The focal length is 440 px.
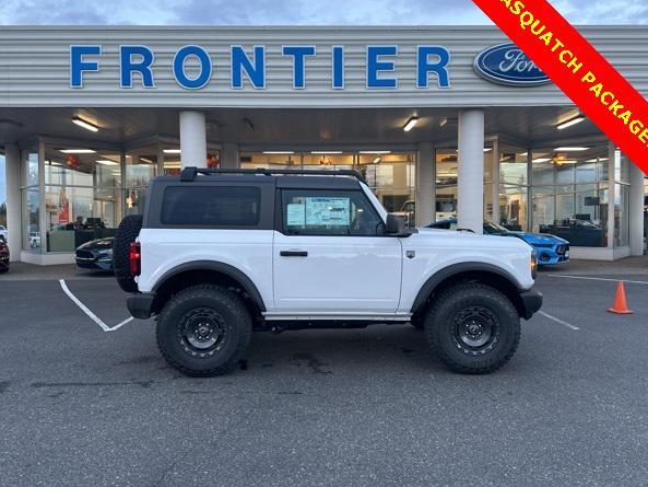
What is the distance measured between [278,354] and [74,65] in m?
9.55

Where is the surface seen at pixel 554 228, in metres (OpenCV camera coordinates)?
(8.44, -0.56, 16.12)

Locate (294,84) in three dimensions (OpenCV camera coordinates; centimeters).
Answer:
(-73, -394, 1092)

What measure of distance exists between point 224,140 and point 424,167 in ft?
24.7

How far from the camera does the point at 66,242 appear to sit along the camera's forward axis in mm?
15302

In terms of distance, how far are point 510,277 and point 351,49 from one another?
830 centimetres

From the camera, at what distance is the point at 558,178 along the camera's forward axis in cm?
1624

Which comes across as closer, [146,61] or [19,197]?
[146,61]

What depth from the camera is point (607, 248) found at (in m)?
14.7

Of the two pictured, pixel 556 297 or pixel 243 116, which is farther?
pixel 243 116

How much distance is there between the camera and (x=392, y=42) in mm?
10828

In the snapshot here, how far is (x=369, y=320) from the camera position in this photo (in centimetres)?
453

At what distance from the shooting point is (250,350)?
5226 millimetres

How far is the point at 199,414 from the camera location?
3573 millimetres

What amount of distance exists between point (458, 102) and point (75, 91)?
946 cm

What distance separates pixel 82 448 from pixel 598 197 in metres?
16.9

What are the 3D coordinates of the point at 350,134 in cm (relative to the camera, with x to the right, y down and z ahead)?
(91, -377, 1514)

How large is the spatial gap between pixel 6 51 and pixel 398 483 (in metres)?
13.0

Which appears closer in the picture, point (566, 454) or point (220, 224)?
point (566, 454)

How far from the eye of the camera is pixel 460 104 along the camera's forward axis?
36.3ft

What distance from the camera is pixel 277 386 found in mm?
4125

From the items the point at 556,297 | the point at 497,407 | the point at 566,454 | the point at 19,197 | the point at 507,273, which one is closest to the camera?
the point at 566,454

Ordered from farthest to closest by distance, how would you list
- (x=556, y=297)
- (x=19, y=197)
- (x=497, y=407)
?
(x=19, y=197)
(x=556, y=297)
(x=497, y=407)
